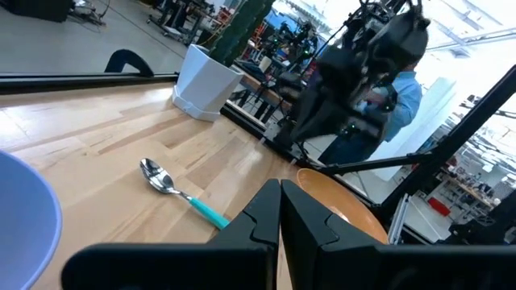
Prompt: If I tell the robot to shift its gripper leftward in the camera frame, will that help it reach the teal-handled metal spoon near 158,177? Format: JSON
Response: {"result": "yes"}

Prompt: Poking the teal-handled metal spoon near 158,177 so it moves away from the image's vertical centre line: left or right side? Format: JSON
Response: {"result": "right"}

Prompt: What sign is the bowl near 29,204's horizontal offset from centre if rightward counts as positive, negative or positive? Format: JSON
Response: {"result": "negative"}

